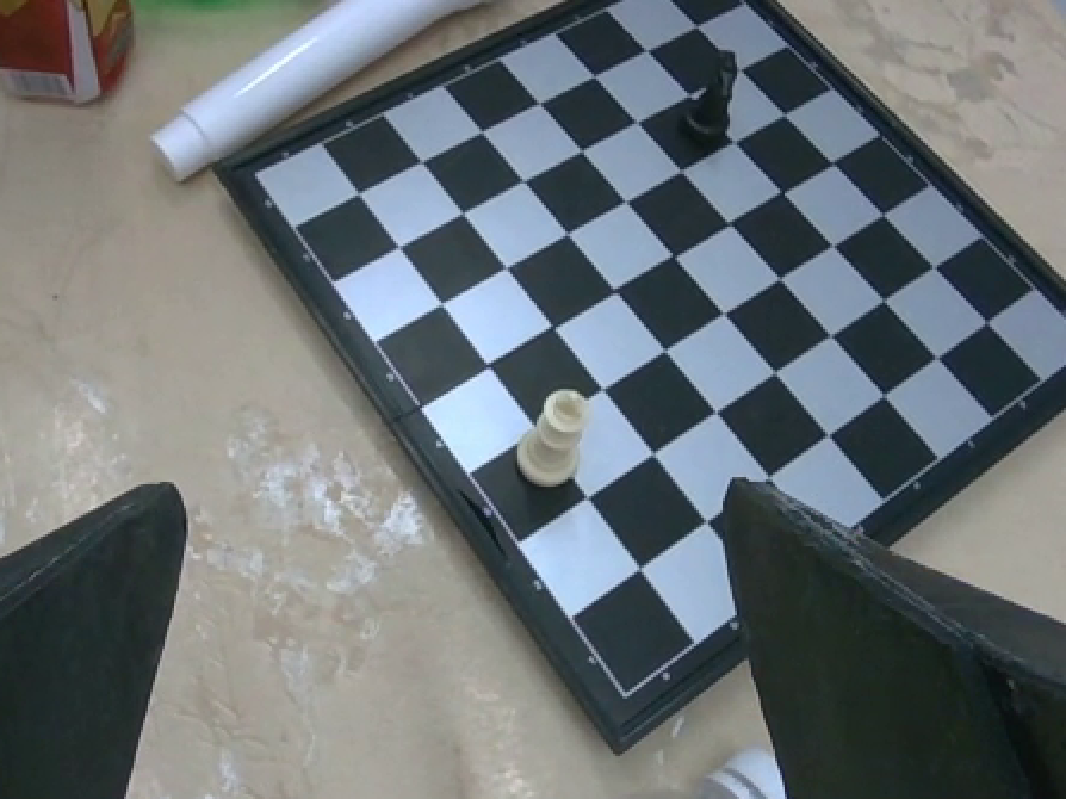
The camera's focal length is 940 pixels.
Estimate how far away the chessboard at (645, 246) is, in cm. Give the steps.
Real size ≈ 29.7 cm
Opposite edges: (489, 38), (852, 523)
Size in the image = sqrt((852 - 489)^2 + (523 - 38)^2) = 606 px
Distance from the camera = focal length * real size / size in the image = 940 * 29.7 / 606 = 46.1 cm
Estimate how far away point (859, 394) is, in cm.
41.6
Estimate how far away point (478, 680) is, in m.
0.374
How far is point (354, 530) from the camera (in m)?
0.396
